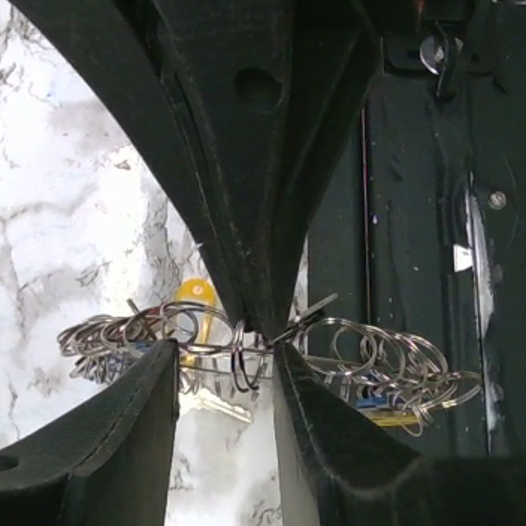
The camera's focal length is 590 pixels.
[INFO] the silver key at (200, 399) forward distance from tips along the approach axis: 7 centimeters
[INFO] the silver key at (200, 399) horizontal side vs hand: left
